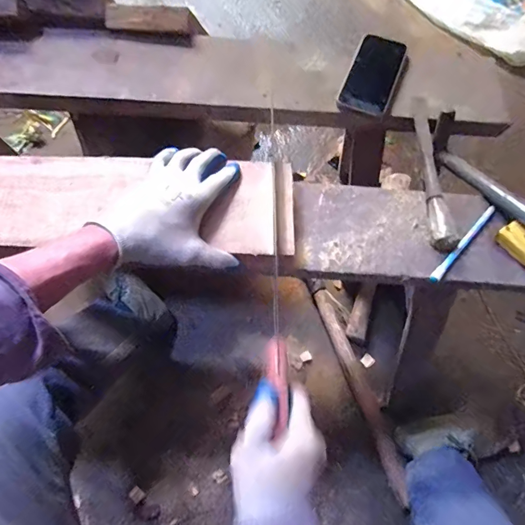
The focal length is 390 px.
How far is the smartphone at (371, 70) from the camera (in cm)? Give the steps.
Opposite edges: (386, 38), (359, 112)
True span parallel to the image plane ≈ 12.3 cm
Span in pixels = √((386 − 359)² + (112 − 38)²) = 79 px
Distance from the camera = focal length × true span / span in pixels = 390 × 12.3 / 79 = 60.7 cm
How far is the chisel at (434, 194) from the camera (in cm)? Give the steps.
Opposite edges: (413, 117), (450, 251)
True span parallel to the image plane ≈ 18.9 cm
Span in pixels = √((450 − 413)² + (251 − 117)²) = 139 px
Distance from the camera = focal length × true span / span in pixels = 390 × 18.9 / 139 = 53.0 cm
